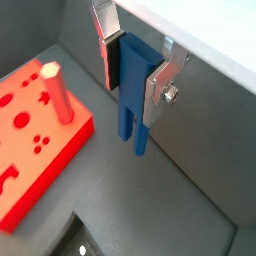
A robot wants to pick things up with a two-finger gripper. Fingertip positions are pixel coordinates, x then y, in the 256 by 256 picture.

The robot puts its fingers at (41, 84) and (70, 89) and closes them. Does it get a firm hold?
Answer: Yes

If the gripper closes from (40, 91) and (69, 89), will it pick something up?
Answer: Yes

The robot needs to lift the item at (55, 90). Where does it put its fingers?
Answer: [[41, 94], [70, 81]]

